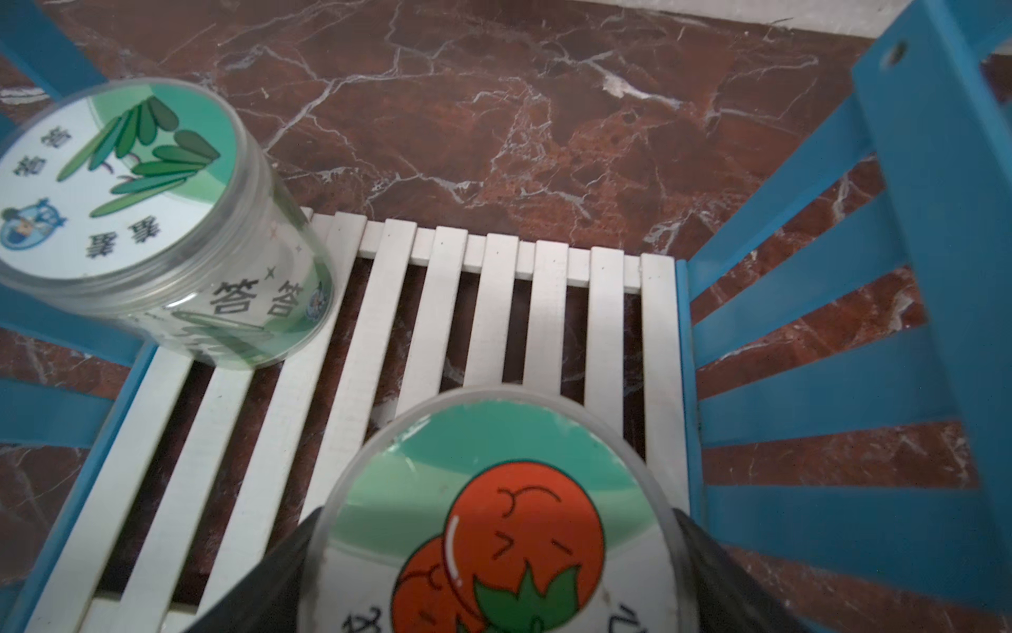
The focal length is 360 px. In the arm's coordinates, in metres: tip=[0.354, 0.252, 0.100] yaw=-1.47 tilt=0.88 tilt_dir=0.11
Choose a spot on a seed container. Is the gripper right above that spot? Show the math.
Seed container: at (492, 492)
Going straight down, the gripper lands at: (497, 522)
Gap right in the image ≈ -0.001 m
Gap up in the image ≈ 0.007 m
Image right, in the arm's axes = (cos(yaw), sin(yaw)) = (cos(-1.47), sin(-1.47)) = (0.101, -0.995)
Image up, in the arm's axes = (-sin(yaw), cos(yaw)) = (0.995, 0.101)
Move = gap right · image right + gap up · image up = -0.001 · (0.101, -0.995) + 0.007 · (0.995, 0.101) = (0.007, 0.002) m
Target = tip + move = (0.354, 0.252) + (0.007, 0.002) = (0.361, 0.254) m
Distance to move = √(0.007² + 0.002²) = 0.007 m
Lined up (within 0.02 m)? 0.007 < 0.02, so yes
